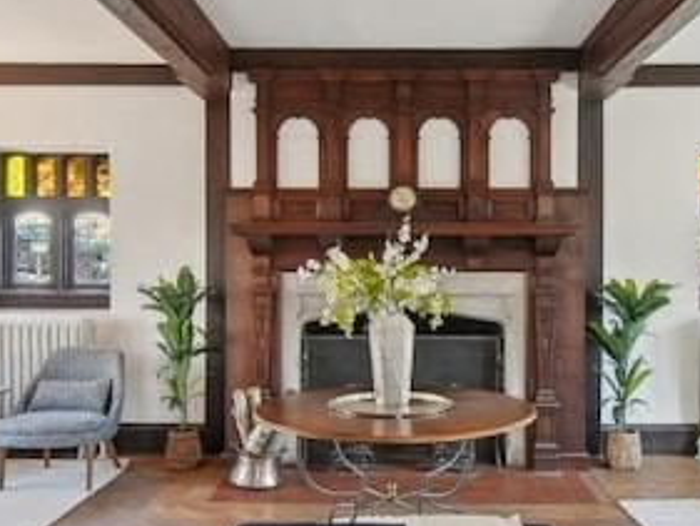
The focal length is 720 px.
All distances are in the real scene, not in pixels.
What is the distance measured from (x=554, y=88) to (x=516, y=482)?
107 inches

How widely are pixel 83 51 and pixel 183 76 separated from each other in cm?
102

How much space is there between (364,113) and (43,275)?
112 inches

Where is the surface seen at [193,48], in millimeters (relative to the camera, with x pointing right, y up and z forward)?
(-890, 1241, 4277)

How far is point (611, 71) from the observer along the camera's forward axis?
14.2 ft

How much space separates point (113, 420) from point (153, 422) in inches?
29.4

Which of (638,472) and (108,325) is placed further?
(108,325)

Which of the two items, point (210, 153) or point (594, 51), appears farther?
point (210, 153)

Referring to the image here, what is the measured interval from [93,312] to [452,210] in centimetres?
280

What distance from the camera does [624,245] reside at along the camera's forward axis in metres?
5.17

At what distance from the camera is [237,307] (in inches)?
204

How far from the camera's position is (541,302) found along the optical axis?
16.0 ft

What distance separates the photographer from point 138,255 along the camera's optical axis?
5515mm

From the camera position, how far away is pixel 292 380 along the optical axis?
5128 mm

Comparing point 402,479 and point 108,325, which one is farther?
point 108,325

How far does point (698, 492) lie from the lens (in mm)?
4251

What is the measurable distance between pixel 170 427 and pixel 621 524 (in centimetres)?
329

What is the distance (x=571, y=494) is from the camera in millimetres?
4262

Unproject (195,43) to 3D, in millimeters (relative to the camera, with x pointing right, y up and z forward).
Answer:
(-883, 1280, 4312)

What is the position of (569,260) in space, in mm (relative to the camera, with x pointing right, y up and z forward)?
(1556, 16, 4917)

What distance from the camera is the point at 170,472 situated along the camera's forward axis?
16.3 feet
